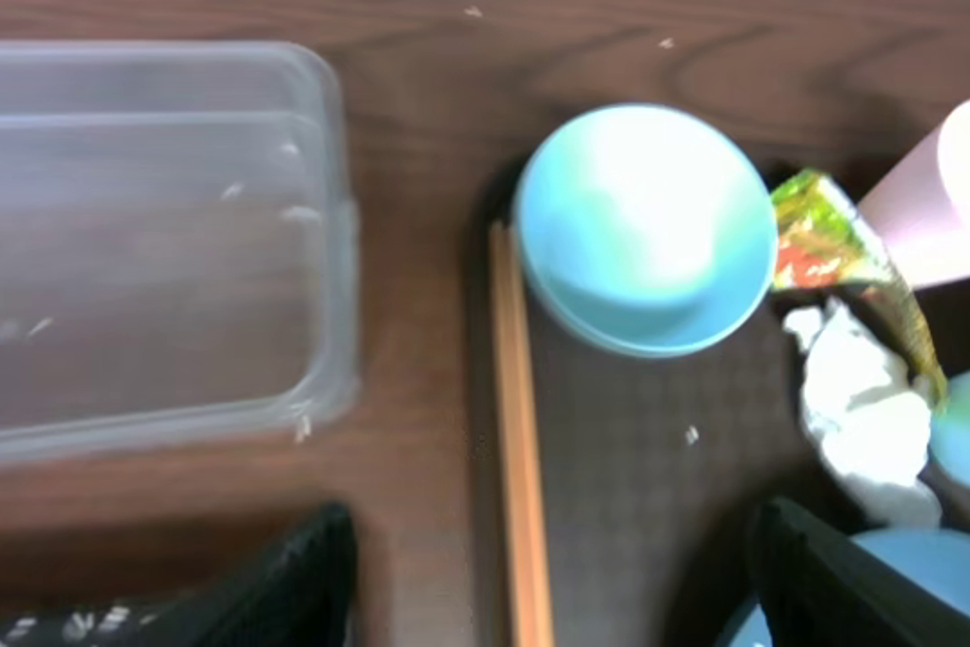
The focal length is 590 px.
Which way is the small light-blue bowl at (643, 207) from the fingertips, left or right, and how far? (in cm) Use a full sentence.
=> Lining my fingers up with the small light-blue bowl at (643, 207) takes a sideways move of 4.7 centimeters right.
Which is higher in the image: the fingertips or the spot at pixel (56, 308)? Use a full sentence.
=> The spot at pixel (56, 308) is higher in the image.
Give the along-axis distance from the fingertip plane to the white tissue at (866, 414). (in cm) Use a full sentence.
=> Counting only the direction the gripper points, the white tissue at (866, 414) is ahead of the jaw tips by 16.2 centimeters.
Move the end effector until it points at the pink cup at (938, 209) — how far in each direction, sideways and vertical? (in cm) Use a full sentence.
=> The in-plane displacement between the gripper axis and the pink cup at (938, 209) amounts to 16.9 centimeters right and 0.6 centimeters up.
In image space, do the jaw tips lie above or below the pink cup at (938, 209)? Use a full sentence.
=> In the picture, the jaw tips are below the pink cup at (938, 209).
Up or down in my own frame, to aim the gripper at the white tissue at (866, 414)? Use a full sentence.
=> In the gripper frame, pointing straight at the white tissue at (866, 414) requires the gripper to move down.
